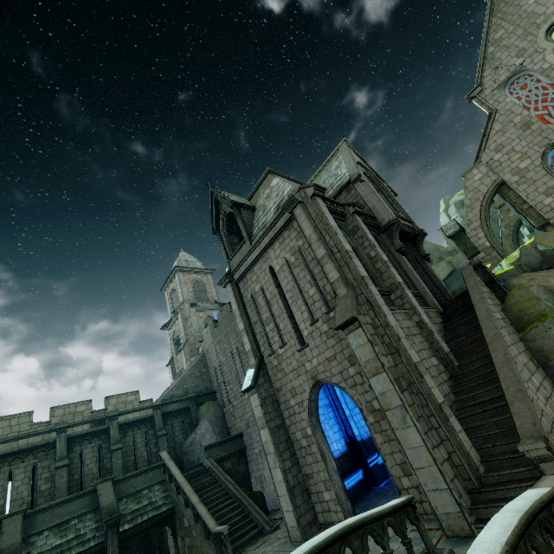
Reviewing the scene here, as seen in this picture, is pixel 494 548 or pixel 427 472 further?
pixel 427 472

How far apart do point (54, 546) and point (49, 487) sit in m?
4.78

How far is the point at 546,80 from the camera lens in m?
18.5

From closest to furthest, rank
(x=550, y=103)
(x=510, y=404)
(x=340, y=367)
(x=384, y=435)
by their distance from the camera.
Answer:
1. (x=510, y=404)
2. (x=384, y=435)
3. (x=340, y=367)
4. (x=550, y=103)

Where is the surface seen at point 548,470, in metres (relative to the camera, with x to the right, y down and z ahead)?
(6.03, 4.30, 6.15)

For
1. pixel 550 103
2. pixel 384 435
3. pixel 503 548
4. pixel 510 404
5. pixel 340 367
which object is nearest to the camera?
pixel 503 548

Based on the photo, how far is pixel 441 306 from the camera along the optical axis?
15.1 m

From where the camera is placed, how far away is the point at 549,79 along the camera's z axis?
1848cm

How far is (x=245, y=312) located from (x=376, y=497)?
1040cm

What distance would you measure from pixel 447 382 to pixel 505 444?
297 centimetres

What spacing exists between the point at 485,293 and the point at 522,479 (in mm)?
7850

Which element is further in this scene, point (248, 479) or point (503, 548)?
point (248, 479)

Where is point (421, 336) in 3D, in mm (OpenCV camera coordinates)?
(6036, 2468, 11531)

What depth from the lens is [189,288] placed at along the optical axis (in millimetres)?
35375

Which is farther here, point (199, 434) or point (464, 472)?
point (199, 434)

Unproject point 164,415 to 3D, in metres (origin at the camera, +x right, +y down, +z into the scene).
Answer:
(-8.59, 10.58, 21.23)

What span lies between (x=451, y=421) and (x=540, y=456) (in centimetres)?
211

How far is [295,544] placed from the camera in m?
10.7

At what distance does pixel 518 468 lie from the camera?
22.7 ft

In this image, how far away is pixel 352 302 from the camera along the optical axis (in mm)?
9727

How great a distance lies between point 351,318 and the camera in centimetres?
930

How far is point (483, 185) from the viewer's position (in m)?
20.7

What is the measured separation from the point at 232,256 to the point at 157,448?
1497 centimetres
